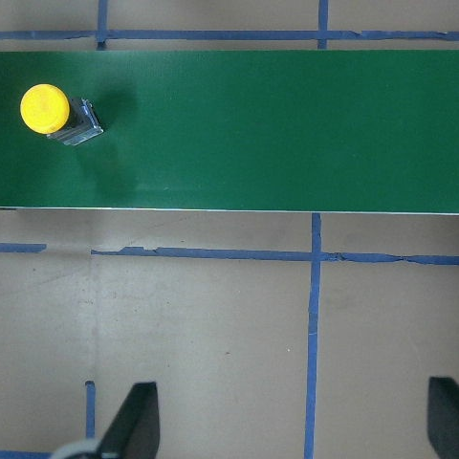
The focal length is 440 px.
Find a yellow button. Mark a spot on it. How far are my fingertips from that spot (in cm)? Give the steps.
Where the fingertips would meet: at (290, 393), depth: about 16.0 cm
Yellow button: at (43, 107), depth: about 35.4 cm
Ahead = object depth - fingertip depth = 35.4 - 16.0 = 19.4 cm
Right of the fingertips: about -18.5 cm
Down from the fingertips: about -15.6 cm
Straight-line distance = sqrt(ahead^2 + right^2 + down^2) = sqrt(19.4^2 + (-18.5)^2 + (-15.6)^2) = 31.0 cm
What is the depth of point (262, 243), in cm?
48.0
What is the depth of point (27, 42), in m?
0.489
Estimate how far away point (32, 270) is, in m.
0.496
